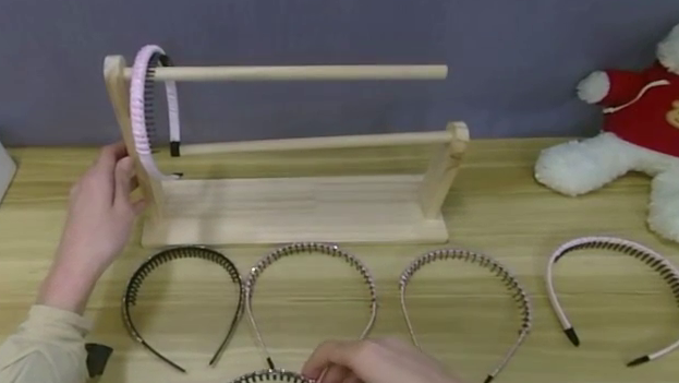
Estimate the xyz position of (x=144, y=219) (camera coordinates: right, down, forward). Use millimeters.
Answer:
(-218, 35, 548)

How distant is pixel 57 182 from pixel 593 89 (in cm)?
65.1

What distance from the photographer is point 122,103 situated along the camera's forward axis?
1.221 feet

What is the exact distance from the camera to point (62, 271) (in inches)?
14.70

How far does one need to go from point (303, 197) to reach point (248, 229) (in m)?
0.081

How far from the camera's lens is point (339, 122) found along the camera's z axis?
64.0 centimetres

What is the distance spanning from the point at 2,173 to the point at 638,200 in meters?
0.745

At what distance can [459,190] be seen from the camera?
25.12 inches

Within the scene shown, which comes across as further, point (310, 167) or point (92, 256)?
point (310, 167)

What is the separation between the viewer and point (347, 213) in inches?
23.20

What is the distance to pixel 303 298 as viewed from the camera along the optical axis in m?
0.516

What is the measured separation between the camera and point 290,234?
0.563 metres

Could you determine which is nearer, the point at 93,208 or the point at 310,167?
the point at 93,208

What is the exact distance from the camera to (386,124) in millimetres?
653

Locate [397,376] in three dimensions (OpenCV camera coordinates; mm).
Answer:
(36, 130, 338)

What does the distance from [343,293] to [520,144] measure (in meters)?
0.337

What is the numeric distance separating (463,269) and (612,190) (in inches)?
9.13

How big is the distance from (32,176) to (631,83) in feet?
2.349

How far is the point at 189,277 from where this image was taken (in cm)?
51.8

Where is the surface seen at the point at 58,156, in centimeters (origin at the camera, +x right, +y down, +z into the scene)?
(-36.2, -5.0, 61.0)
